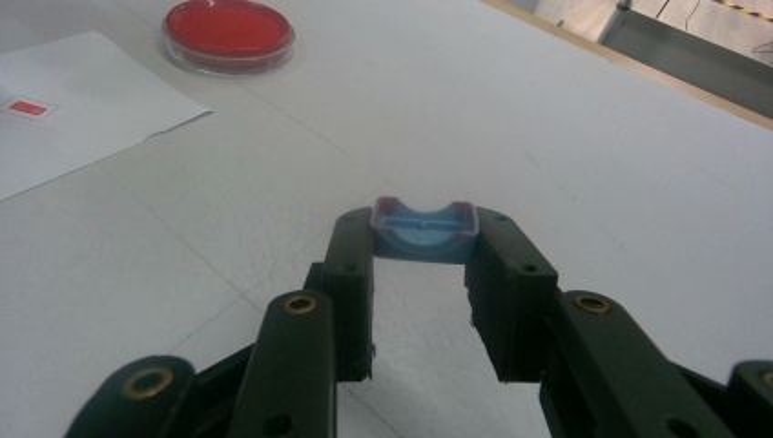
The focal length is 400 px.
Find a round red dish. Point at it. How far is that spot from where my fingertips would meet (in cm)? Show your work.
Where the fingertips would meet: at (416, 249), depth ≈ 11.2 cm
Round red dish: at (228, 35), depth ≈ 24.5 cm
Forward = object depth − fingertip depth = 24.5 − 11.2 = 13.3 cm
Right of the fingertips ≈ -10.6 cm
Down from the fingertips ≈ -12.3 cm
Distance = √(forward² + right² + down²) = √(13.3² + (-10.6)² + (-12.3)²) = 21.0 cm
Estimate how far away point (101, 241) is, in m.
0.15
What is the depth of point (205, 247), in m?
0.16
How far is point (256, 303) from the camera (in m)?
0.14
